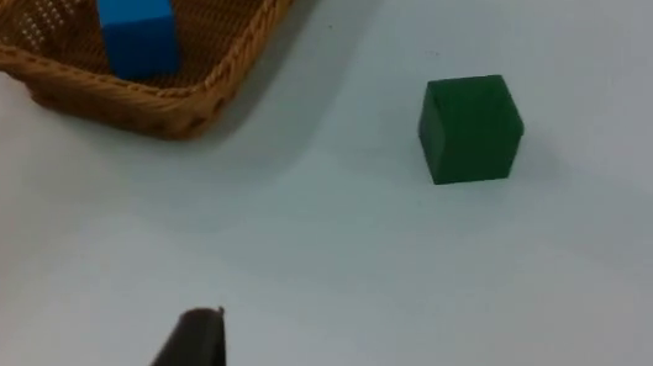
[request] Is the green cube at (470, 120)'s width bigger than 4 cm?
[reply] yep
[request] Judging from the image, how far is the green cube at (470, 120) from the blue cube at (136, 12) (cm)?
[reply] It's about 23.9 cm.
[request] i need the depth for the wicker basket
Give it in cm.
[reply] Looks like 56.8 cm.
